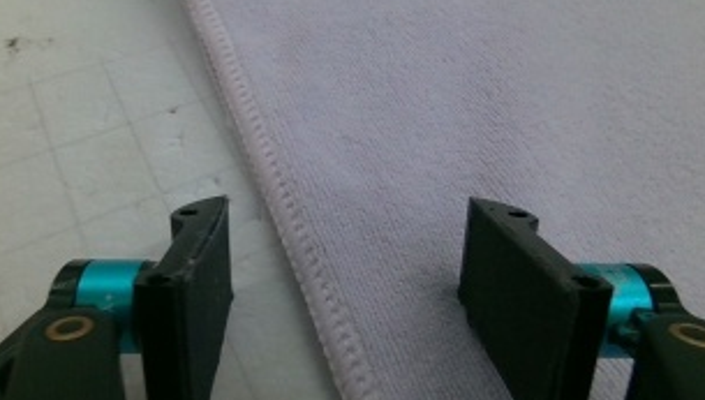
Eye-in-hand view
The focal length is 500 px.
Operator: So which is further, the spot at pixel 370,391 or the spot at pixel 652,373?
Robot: the spot at pixel 370,391
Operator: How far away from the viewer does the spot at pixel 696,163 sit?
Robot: 13.9 cm
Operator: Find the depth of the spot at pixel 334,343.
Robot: 10.1 cm
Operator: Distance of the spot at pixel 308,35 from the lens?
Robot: 14.8 cm
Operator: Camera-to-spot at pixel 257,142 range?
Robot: 12.4 cm
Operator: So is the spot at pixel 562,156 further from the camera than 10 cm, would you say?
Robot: yes
